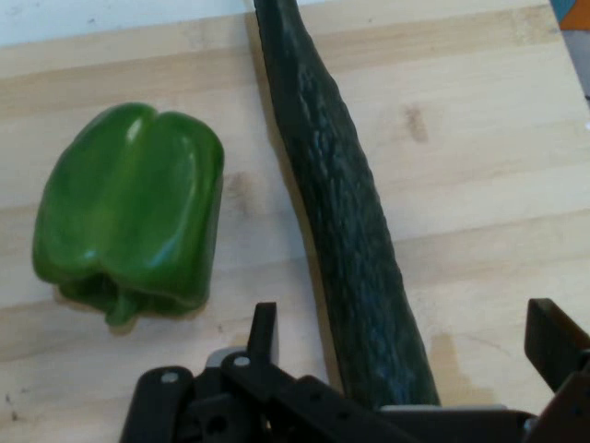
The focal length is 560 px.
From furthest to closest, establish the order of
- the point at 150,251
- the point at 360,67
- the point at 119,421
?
the point at 360,67, the point at 119,421, the point at 150,251

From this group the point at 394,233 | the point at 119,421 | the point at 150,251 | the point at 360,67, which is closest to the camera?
the point at 150,251

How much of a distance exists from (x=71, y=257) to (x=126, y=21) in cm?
17.9

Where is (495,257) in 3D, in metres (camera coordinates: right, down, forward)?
(0.097, 0.018, 0.272)

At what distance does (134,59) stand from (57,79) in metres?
0.04

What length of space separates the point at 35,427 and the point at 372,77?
23.5cm

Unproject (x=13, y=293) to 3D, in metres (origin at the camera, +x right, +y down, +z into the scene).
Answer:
(-0.130, 0.033, 0.260)

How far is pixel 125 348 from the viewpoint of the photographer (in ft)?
0.83

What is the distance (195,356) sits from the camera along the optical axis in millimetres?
254

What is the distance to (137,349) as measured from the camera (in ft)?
0.83

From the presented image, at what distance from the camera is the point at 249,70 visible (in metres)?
0.30

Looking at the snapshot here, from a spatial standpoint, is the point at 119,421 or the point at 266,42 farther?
the point at 266,42

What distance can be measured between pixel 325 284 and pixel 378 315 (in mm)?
28

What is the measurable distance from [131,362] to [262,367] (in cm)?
14.7

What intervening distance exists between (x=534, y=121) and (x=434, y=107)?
52mm

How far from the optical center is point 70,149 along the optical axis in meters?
0.22

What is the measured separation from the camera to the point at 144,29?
30.7 cm

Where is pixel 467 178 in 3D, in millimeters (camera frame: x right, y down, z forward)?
(88, -22, 285)

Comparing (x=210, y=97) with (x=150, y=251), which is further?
(x=210, y=97)

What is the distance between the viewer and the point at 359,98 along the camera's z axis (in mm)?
298

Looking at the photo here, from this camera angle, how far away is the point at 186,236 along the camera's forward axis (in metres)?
0.21

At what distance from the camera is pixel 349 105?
0.30 metres

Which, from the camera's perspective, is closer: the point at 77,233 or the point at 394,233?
the point at 77,233
